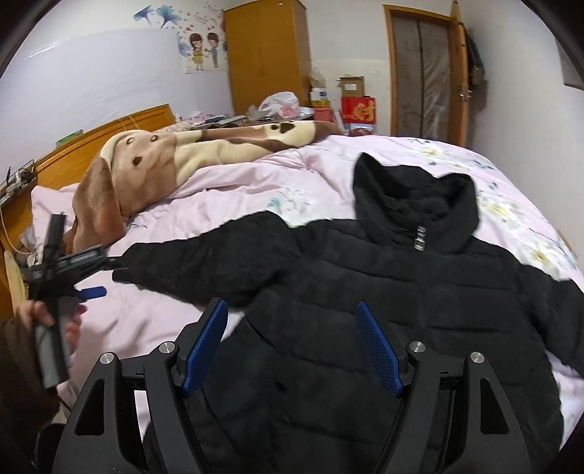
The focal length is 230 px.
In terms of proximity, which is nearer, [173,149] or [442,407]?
[442,407]

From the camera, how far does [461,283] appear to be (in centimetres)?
26.2

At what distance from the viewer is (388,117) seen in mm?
2136

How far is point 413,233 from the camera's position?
34.8 cm

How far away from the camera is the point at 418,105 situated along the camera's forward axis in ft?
6.811

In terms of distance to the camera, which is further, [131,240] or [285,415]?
[131,240]

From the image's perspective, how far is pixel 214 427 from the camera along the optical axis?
0.156m

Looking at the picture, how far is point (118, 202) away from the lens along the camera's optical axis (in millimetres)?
547

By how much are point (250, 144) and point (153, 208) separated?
45.1 centimetres

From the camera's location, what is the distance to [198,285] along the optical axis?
1.129ft

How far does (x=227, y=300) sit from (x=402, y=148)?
0.957 m

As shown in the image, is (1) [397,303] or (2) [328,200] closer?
(1) [397,303]

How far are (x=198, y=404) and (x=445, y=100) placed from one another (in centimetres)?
334.5

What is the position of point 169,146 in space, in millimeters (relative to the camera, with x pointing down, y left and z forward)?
(-340, 418, 641)

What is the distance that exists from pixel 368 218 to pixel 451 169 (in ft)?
1.835

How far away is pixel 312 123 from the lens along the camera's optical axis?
946 mm

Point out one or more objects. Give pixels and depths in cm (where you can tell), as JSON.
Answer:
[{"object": "door", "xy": [423, 77], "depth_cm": 180.6}, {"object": "black hooded puffer jacket", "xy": [383, 299], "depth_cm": 27.3}, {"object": "wooden headboard", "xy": [91, 146]}, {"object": "pink bed", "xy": [153, 321], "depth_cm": 31.0}, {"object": "wardrobe", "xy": [266, 55], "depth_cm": 165.1}]

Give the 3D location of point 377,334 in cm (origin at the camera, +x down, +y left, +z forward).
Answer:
(3.7, -3.6, 8.3)
